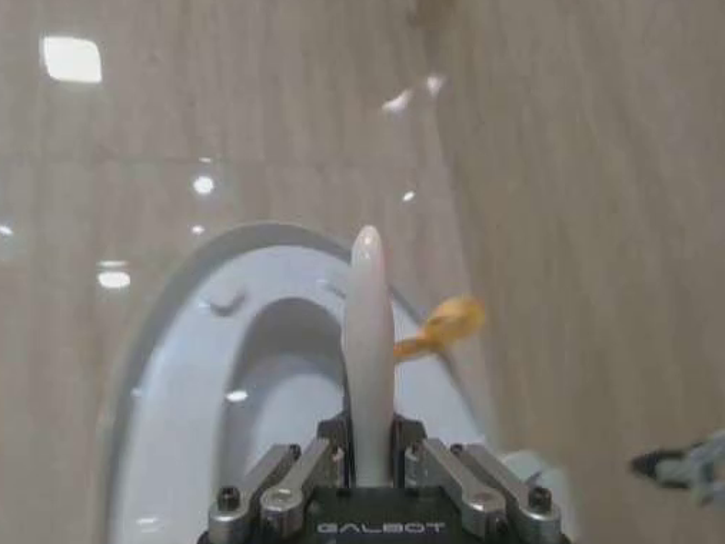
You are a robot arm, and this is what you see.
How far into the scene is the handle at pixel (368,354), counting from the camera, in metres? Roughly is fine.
The depth is 0.18 metres.

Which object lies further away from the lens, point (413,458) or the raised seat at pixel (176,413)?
The raised seat at pixel (176,413) is more distant.

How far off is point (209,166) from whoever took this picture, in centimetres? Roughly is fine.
88 centimetres, roughly.

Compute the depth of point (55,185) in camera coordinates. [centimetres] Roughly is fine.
About 76 centimetres.

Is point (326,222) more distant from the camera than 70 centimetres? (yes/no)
yes

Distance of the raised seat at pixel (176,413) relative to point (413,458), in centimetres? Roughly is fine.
Roughly 31 centimetres in a straight line.

